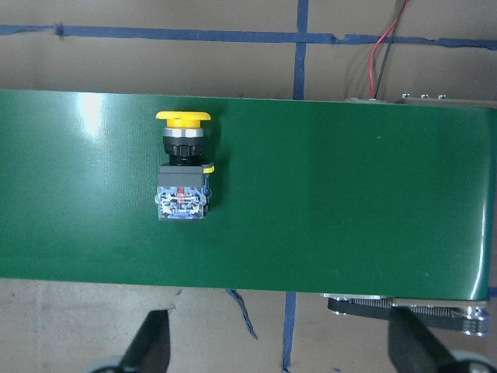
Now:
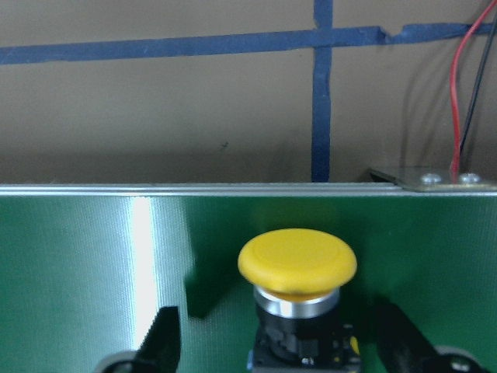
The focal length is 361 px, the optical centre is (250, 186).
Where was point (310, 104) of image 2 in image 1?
[292, 74]
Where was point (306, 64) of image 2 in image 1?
[291, 51]
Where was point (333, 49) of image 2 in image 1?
[307, 44]
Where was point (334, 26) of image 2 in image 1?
[308, 32]
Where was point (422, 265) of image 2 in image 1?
[348, 139]
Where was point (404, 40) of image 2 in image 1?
[346, 42]
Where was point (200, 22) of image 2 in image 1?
[231, 22]
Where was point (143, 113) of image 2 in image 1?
[192, 73]
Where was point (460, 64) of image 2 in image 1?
[375, 57]
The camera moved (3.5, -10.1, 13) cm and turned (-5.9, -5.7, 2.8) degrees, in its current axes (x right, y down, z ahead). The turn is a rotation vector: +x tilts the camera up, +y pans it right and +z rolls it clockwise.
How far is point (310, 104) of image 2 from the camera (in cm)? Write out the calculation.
Same point in image 1: (292, 74)
Lens distortion: small
Without the rotation = (292, 74) rotated by (5.9, 5.7, -2.8) degrees = (325, 27)
Disparity in y = 27 - 104 = -77 px
Pixels from centre = 27 - 186 = -159 px
Depth = (focal length · move down - pixels from centre · move ahead) / disparity = (361 · (-10.1) - (-159) · 13) / (-77) = (-3646.1 - (-2067)) / (-77) = -1579.1 / (-77) = 20.5 cm
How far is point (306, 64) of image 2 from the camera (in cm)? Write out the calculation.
Same point in image 1: (291, 51)
Lens distortion: small
Without the rotation = (291, 51) rotated by (5.9, 5.7, -2.8) degrees = (323, 1)
Disparity in y = 1 - 64 = -63 px
Pixels from centre = 1 - 186 = -185 px
Depth = (focal length · move down - pixels from centre · move ahead) / disparity = (361 · (-10.1) - (-185) · 13) / (-63) = (-3646.1 - (-2405)) / (-63) = -1241.1 / (-63) = 19.7 cm
